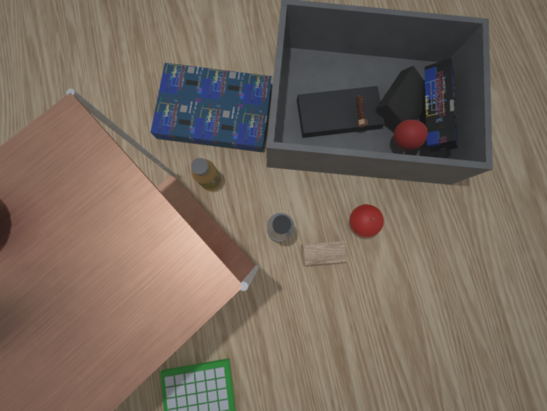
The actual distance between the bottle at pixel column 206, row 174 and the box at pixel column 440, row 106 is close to 47.3 centimetres.
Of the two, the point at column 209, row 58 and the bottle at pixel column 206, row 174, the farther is the point at column 209, row 58.
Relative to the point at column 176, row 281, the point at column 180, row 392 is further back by 26.6 centimetres.
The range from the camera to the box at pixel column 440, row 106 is 56.4 centimetres.
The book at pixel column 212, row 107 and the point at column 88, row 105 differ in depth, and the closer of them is the point at column 88, row 105.
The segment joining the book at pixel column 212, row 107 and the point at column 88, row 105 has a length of 31.0 centimetres.
